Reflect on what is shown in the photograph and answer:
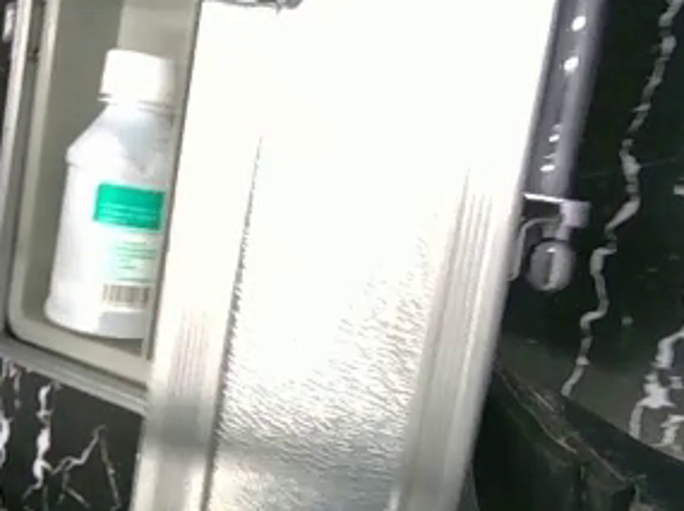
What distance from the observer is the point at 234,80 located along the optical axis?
0.132m

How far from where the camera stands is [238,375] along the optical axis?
0.436 feet

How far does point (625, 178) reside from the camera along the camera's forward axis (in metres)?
0.354

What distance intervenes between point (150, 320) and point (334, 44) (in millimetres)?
215

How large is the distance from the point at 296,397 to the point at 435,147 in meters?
0.039

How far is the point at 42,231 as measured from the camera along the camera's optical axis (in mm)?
347

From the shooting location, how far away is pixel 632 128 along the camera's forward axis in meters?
0.353

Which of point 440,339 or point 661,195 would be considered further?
point 661,195

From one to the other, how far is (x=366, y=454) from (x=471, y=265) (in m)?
0.030

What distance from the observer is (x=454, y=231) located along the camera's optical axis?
12.5 centimetres

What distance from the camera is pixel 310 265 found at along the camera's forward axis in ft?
0.426

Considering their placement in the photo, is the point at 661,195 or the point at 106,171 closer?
the point at 106,171

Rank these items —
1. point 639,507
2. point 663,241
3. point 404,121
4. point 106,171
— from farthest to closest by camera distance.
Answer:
point 663,241 → point 106,171 → point 404,121 → point 639,507

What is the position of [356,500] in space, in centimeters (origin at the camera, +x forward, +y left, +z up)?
(12.9, -0.2, -3.4)

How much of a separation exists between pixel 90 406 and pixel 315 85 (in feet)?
1.303

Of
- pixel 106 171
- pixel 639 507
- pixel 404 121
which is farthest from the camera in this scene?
pixel 106 171

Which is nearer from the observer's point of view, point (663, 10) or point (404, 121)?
point (404, 121)

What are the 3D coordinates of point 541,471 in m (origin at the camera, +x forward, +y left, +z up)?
(0.114, -0.024, -0.026)

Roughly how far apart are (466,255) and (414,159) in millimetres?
14

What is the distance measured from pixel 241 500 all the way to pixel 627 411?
0.825 feet

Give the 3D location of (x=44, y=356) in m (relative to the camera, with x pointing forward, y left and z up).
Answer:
(0.338, 0.109, -0.037)

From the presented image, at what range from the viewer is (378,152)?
12.7 centimetres

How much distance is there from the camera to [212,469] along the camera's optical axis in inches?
5.28
